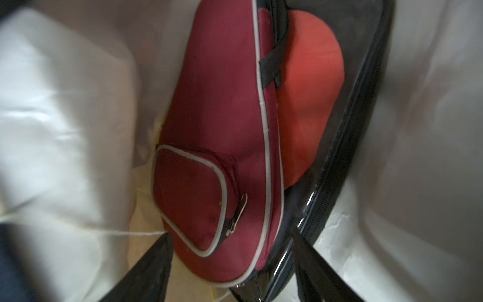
How far from the tips of my gripper is the bag @ (x=218, y=186)? Tell me briefly.
The gap is 6.0 cm.
